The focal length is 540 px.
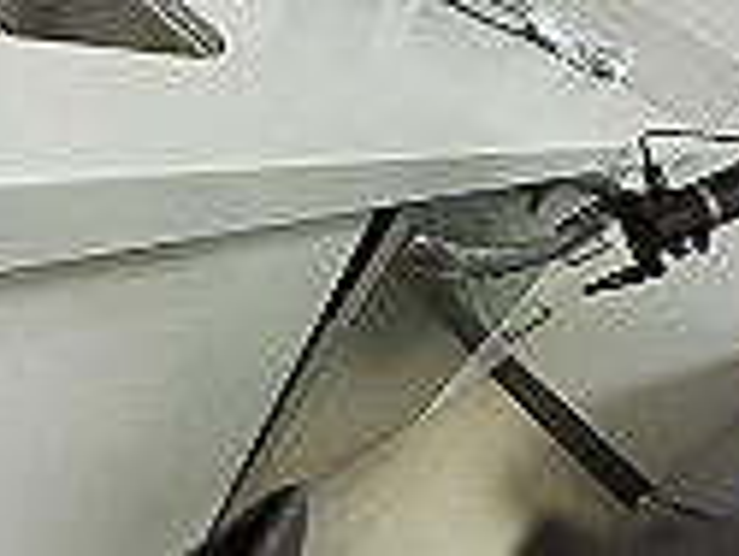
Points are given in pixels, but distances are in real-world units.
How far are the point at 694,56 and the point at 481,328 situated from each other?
2.556 ft

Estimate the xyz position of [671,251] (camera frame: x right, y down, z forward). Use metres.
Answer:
(0.384, -0.034, 0.678)

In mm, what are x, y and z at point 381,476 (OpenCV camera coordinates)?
(27, 452, 1224)

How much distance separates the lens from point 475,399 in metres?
1.565

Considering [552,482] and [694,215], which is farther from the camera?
[552,482]

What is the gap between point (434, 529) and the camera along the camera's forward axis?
117.8 cm

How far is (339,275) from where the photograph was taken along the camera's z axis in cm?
45.1

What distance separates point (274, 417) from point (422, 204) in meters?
0.315

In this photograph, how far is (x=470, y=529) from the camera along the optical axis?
1.215 metres

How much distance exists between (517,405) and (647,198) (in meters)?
1.059

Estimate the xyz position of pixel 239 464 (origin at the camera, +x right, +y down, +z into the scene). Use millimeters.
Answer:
(-150, 215, 622)

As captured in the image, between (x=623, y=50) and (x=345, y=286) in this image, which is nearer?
(x=345, y=286)

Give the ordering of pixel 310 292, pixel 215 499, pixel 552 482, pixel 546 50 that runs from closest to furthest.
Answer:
pixel 310 292, pixel 215 499, pixel 546 50, pixel 552 482

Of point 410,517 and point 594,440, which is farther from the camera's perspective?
point 594,440

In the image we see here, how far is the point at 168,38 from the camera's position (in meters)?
0.369

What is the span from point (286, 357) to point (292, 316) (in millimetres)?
69

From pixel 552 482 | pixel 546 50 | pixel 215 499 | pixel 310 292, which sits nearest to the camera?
pixel 310 292

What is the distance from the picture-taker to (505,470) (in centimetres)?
139.7

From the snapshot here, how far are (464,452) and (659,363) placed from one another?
1.772ft

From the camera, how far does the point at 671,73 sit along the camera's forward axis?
3.886ft

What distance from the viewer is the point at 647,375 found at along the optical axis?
1359 millimetres

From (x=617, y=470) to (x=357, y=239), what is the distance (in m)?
1.351

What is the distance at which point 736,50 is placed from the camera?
1.106 metres
